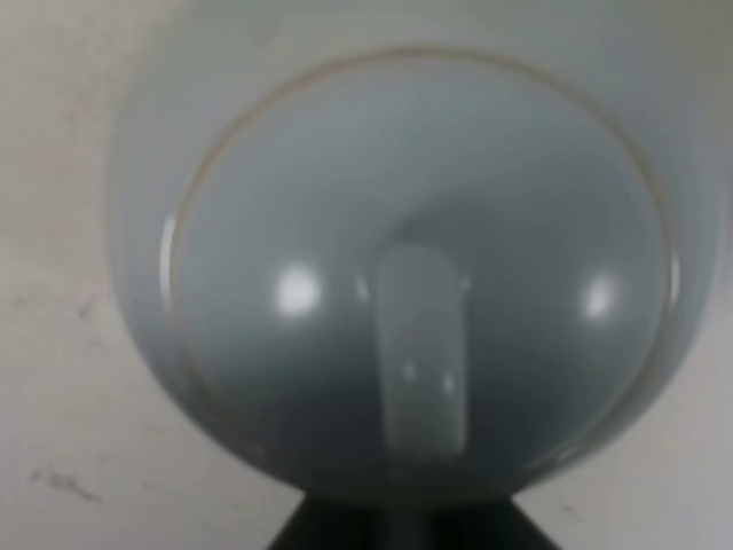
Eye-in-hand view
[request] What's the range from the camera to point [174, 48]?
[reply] I'd say 135 mm.
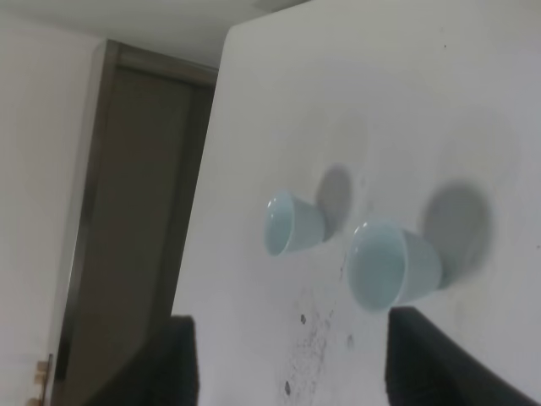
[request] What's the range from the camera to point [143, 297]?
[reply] I'd say 1041 mm.
